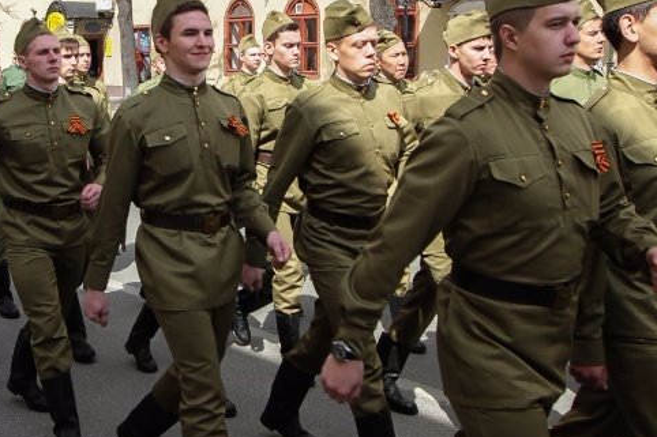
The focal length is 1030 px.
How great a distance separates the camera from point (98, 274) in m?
4.16

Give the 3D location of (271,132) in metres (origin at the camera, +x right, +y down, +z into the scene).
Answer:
(-0.37, -0.56, 6.71)

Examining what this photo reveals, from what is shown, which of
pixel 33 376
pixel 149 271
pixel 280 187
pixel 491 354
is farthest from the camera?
pixel 33 376

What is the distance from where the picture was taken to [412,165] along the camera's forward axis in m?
2.97

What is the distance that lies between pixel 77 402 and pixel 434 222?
3466mm

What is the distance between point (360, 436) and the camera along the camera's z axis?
4253mm

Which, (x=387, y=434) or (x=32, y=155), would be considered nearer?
(x=387, y=434)

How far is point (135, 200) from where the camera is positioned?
13.7 feet

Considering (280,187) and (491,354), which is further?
(280,187)

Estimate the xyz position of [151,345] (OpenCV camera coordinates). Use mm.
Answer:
(-1191, 858, 6918)

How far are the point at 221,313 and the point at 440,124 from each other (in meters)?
1.52

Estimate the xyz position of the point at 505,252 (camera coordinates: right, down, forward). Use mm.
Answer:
(486, 93, 2964)

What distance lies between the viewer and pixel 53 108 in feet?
17.0

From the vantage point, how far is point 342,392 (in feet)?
9.93

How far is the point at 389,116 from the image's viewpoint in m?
5.09

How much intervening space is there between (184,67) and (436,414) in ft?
8.04

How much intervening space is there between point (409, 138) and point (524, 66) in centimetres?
254

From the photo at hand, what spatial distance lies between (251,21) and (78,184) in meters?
22.1

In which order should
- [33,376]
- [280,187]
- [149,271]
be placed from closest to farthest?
[149,271]
[280,187]
[33,376]

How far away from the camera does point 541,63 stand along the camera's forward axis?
300 cm

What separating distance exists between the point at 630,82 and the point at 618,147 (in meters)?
0.38

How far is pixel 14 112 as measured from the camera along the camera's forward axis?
5.08m

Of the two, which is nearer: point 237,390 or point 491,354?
point 491,354
